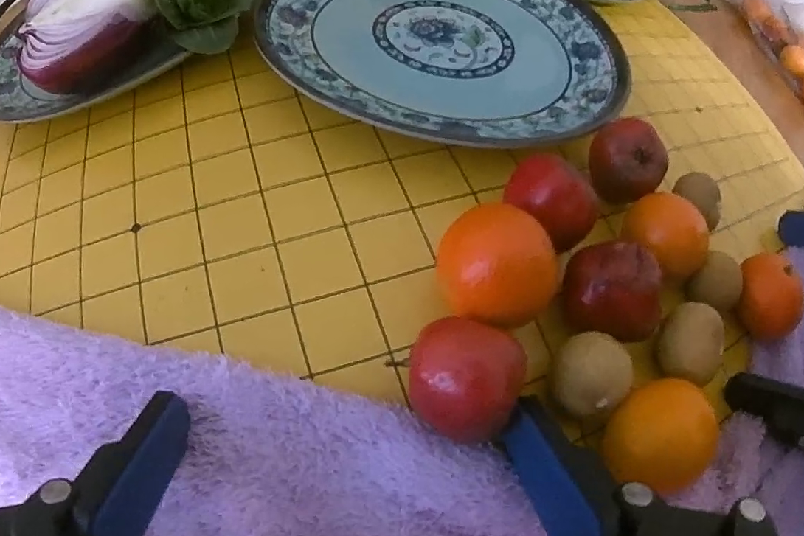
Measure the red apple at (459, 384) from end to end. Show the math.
True size ≈ 2.8 cm
Edges: (441, 435), (483, 324)
Size in pixels = sqrt((483 - 441)^2 + (435 - 324)^2) = 119 px
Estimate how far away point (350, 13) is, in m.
0.195
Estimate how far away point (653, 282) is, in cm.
10.5
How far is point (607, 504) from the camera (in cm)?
6.3
